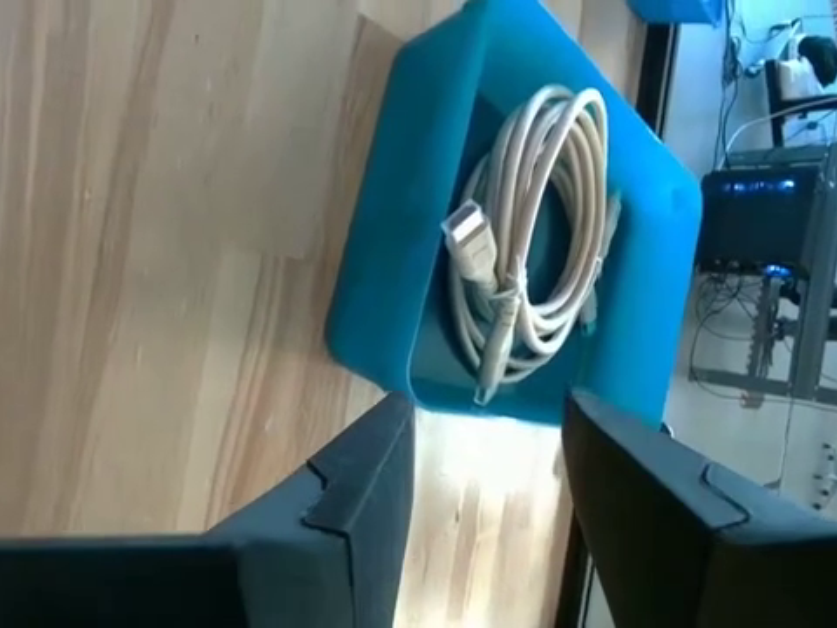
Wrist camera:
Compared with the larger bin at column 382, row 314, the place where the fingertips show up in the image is lower.
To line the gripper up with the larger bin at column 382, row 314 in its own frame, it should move 35 mm left and 26 mm down.
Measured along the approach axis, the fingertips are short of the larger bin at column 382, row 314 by 124 mm.
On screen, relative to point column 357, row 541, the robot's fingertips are higher.
